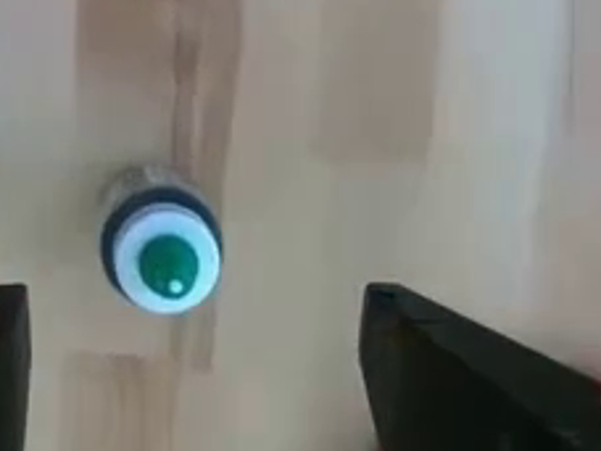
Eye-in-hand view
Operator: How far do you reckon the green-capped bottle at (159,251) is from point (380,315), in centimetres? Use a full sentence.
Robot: As the crow flies, the green-capped bottle at (159,251) to point (380,315) is 11.9 centimetres.
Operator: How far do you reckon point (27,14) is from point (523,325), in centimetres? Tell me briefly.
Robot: As the crow flies, point (27,14) to point (523,325) is 22.0 centimetres.
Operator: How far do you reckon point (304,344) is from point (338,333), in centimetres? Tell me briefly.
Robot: As the crow flies, point (304,344) to point (338,333) is 1.4 centimetres.
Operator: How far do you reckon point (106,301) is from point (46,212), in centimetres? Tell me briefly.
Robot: As the crow flies, point (106,301) to point (46,212) is 4.0 centimetres.
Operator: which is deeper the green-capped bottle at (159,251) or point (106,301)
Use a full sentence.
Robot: When the green-capped bottle at (159,251) and point (106,301) are compared by camera distance, the farther is point (106,301).
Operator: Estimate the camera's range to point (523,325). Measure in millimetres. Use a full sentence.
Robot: From where the picture was taken, point (523,325) is about 350 millimetres away.
